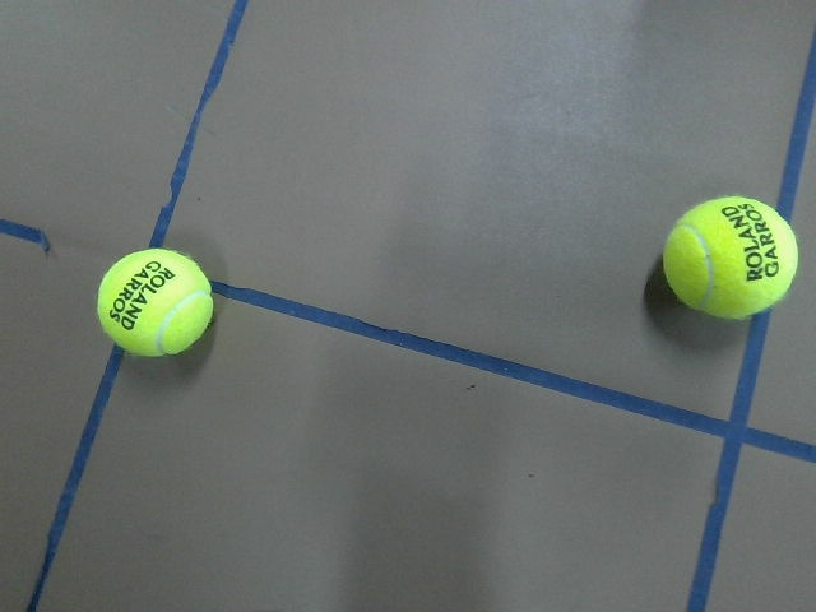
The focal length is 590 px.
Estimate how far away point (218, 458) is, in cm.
39.3
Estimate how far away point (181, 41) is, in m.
0.445
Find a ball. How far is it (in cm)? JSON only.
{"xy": [154, 300], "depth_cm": 35.1}
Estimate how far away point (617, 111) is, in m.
0.393
